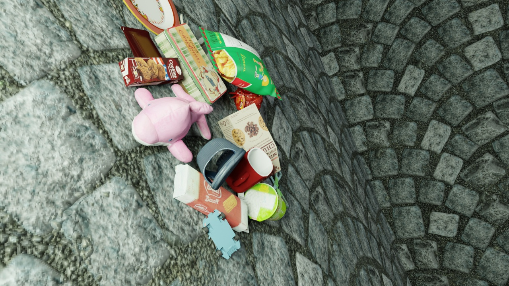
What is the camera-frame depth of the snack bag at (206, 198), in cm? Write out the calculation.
Opposite edges: (174, 178), (247, 217)
True size across the line of sight ~ 18.7 cm
Apparent size = sqrt((247 - 174)**2 + (217 - 178)**2) = 83 px
Focal length ~ 360 px
Depth = focal length * true size / apparent size = 360 * 18.7 / 83 = 81.1 cm
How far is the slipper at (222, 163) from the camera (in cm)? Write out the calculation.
Opposite edges: (242, 148), (212, 188)
True size across the line of sight ~ 11.2 cm
Apparent size = sqrt((242 - 212)**2 + (188 - 148)**2) = 50 px
Depth = focal length * true size / apparent size = 360 * 11.2 / 50 = 80.6 cm
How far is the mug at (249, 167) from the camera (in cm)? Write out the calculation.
Opposite edges: (229, 186), (268, 156)
True size across the line of sight ~ 12.4 cm
Apparent size = sqrt((268 - 229)**2 + (186 - 156)**2) = 49 px
Depth = focal length * true size / apparent size = 360 * 12.4 / 49 = 91.1 cm
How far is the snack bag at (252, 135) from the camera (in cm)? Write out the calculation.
Opposite edges: (243, 107), (276, 172)
True size across the line of sight ~ 20.4 cm
Apparent size = sqrt((276 - 243)**2 + (172 - 107)**2) = 73 px
Depth = focal length * true size / apparent size = 360 * 20.4 / 73 = 100.6 cm
